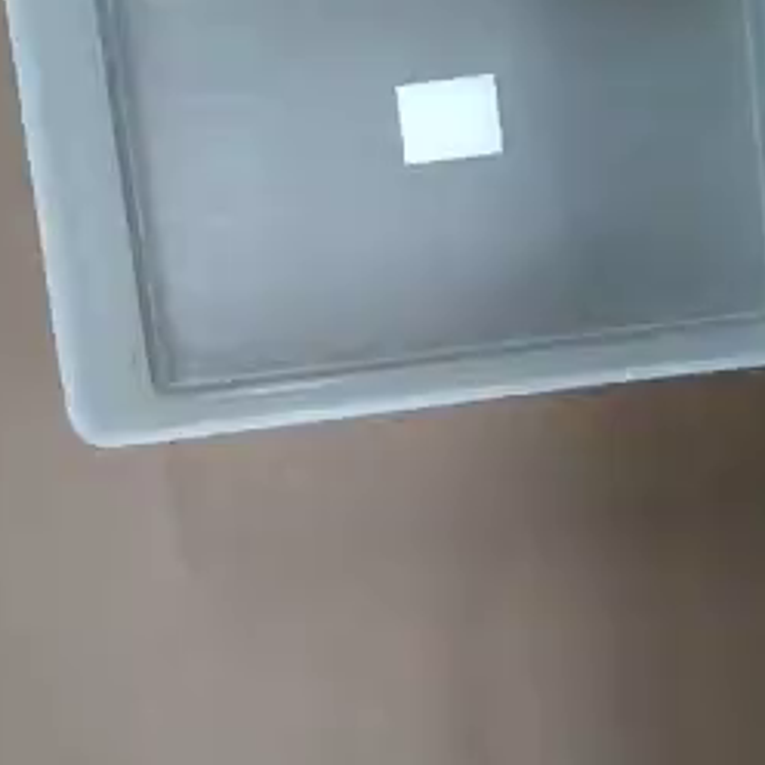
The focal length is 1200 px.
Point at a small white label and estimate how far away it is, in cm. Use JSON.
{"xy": [448, 121], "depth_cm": 55.4}
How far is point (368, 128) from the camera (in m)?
0.554
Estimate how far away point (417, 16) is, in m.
0.549
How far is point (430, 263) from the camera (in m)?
0.561
